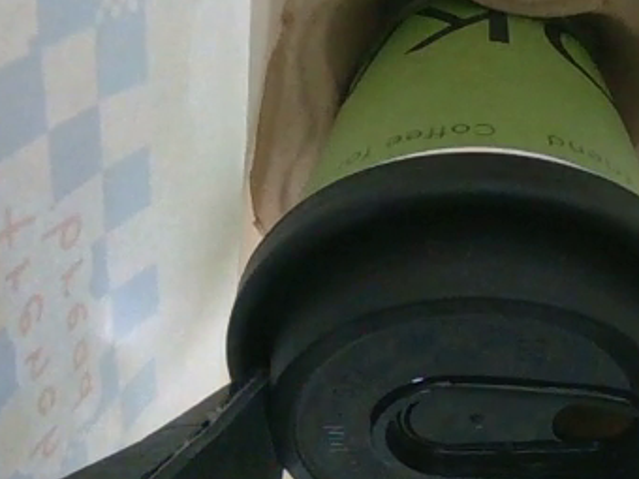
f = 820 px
(1) If I'm looking through this camera, how far away is the spot at column 309, row 340?
Solution: 0.128 m
(2) The spot at column 538, row 324 is how far from the camera?
Solution: 0.116 m
(3) Report the point-to-point distance between the spot at column 290, row 382 and the spot at column 309, row 340.
Solution: 0.008 m
(4) Measure how far the spot at column 205, row 416 and the spot at column 359, row 463 are from each other.
Solution: 0.035 m
(5) I'd like the distance from the camera to the spot at column 359, row 463.
Solution: 0.141 m
